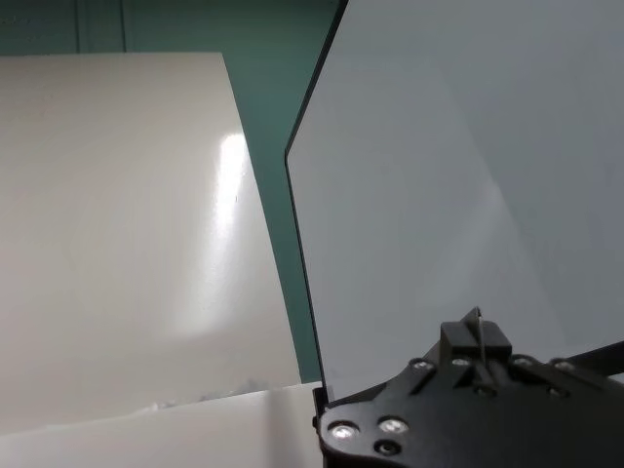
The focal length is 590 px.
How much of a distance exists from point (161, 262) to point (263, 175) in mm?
567

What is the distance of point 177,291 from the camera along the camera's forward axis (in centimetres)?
145.6

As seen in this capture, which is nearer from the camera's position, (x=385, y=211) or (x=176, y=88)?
(x=385, y=211)

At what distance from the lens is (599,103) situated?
32.7 cm

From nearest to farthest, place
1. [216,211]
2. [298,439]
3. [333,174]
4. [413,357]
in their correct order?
[413,357]
[333,174]
[298,439]
[216,211]

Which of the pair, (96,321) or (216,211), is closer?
(96,321)

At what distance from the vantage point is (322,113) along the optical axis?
0.824 m

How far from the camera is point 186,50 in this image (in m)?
2.040

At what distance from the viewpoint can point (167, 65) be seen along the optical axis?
1.934 metres

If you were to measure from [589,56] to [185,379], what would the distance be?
117.0cm

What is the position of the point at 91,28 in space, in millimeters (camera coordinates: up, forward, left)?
(704, 1967, 758)

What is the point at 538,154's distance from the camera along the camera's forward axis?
1.242 ft

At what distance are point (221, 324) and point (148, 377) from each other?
207mm

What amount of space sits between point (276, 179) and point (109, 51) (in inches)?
27.18

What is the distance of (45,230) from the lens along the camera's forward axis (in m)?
1.491

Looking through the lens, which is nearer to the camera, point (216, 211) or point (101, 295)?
point (101, 295)

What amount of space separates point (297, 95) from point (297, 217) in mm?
1184

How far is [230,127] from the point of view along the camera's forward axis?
5.978 feet

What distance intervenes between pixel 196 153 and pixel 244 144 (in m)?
0.148

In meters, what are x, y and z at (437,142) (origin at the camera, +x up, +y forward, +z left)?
(0.085, 0.507, -0.100)

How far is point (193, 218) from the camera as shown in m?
1.595

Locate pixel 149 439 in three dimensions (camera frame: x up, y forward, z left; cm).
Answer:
(-36.5, 109.9, 31.6)

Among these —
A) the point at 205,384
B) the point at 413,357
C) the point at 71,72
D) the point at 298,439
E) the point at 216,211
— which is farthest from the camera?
the point at 71,72
